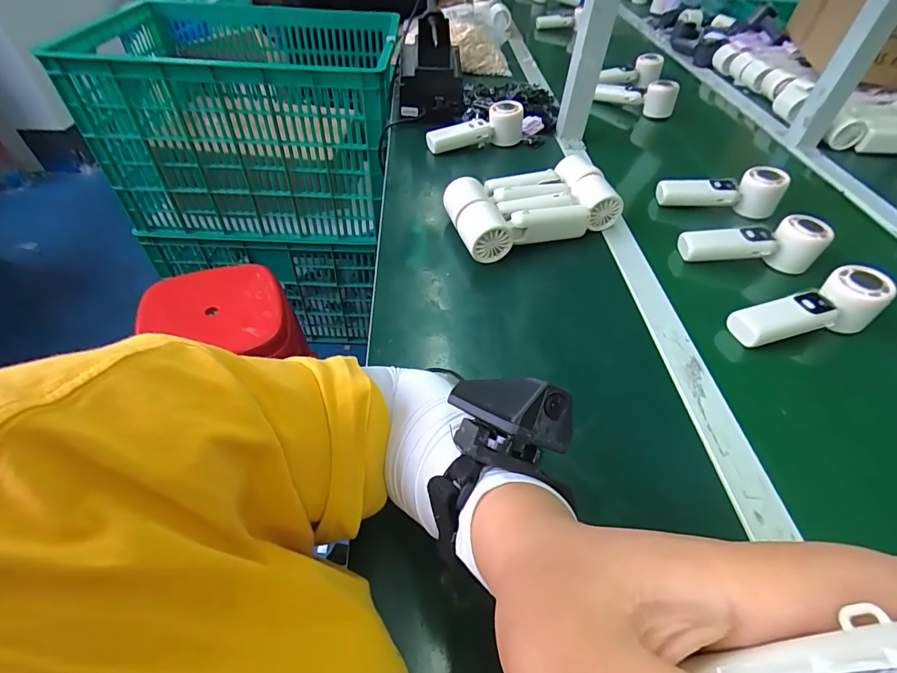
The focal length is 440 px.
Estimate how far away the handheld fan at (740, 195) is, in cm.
64.1
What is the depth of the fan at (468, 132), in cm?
73.3
